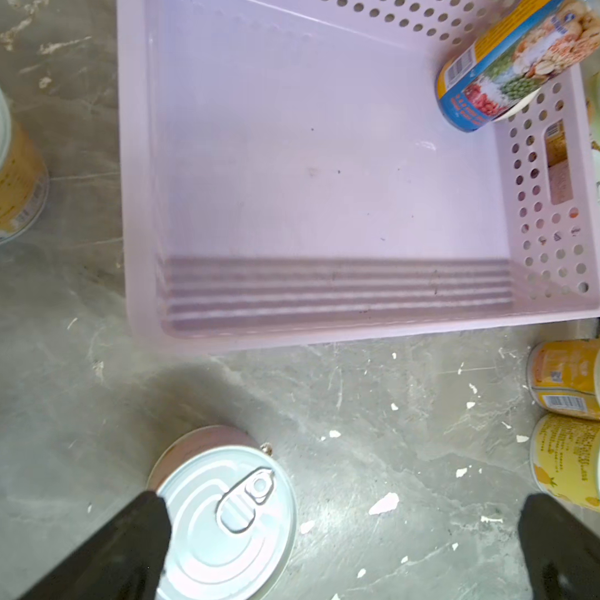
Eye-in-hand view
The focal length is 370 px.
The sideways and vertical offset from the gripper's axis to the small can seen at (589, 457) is 209 mm right and 159 mm down.
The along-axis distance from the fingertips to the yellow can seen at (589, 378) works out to 188 mm.
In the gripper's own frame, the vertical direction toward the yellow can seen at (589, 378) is down.
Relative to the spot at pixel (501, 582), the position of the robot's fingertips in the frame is higher.
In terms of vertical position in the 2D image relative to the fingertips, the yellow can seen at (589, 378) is further up.
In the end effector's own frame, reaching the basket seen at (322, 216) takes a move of 11 mm left, 14 mm up and 223 mm forward.
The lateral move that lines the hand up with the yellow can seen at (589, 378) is 210 mm right.
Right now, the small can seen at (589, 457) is 307 mm from the gripper tips.
